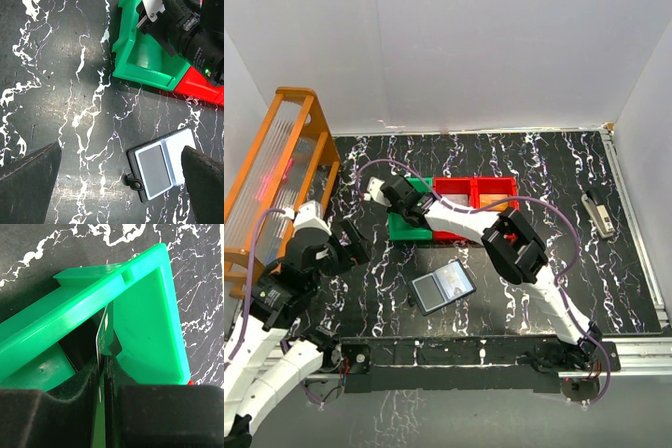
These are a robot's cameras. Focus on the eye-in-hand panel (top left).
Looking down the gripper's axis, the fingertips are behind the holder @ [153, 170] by 97 millimeters.
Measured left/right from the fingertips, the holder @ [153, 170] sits 59 millimeters to the right.
